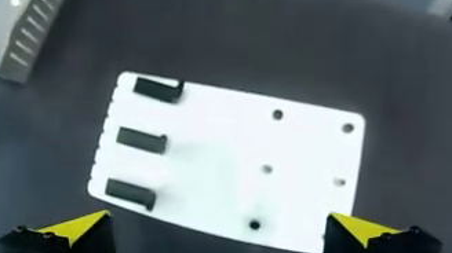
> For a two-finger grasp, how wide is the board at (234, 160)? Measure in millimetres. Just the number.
159
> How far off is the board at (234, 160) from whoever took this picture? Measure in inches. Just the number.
12.1
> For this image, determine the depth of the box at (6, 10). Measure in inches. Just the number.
16.5
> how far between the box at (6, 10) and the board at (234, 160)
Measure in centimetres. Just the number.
52.5
